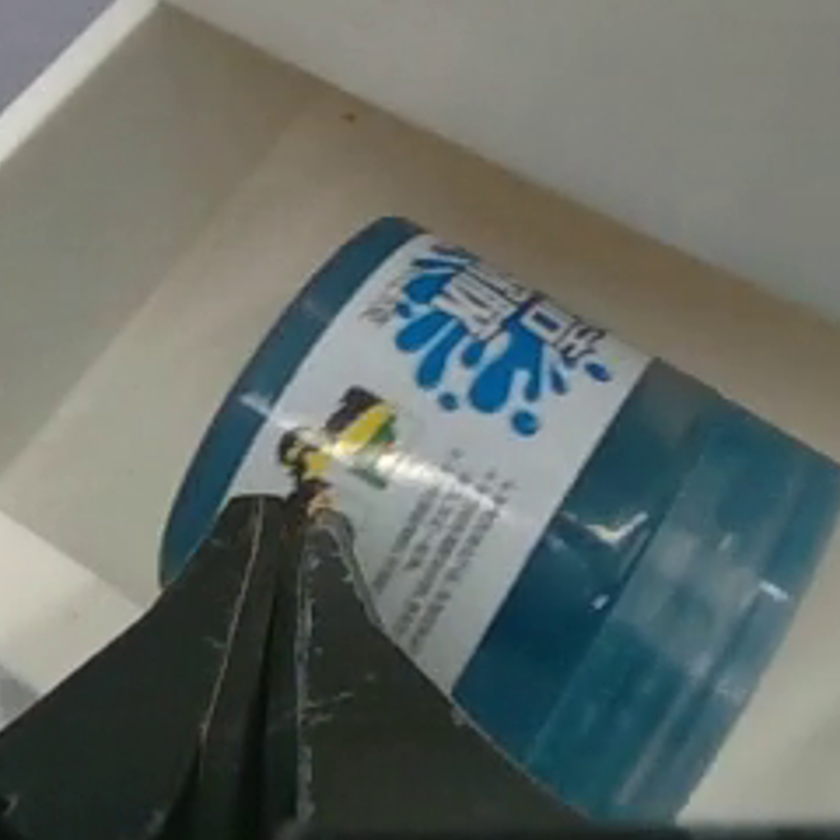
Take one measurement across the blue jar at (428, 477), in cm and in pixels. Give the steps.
Physical span: about 7.0 cm
Endpoints: (242, 375), (763, 662)
Span in the image = sqrt((763 - 242)^2 + (662 - 375)^2) = 595 px
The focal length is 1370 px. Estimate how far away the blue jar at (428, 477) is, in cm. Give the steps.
Depth = focal length * physical span / span in the image = 1370 * 7.0 / 595 = 16.1 cm
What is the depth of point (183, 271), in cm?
23.7
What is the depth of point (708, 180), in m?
0.161
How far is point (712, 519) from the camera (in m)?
0.161
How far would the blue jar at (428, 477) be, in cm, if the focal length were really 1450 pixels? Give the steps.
Depth = focal length * physical span / span in the image = 1450 * 7.0 / 595 = 17.1 cm
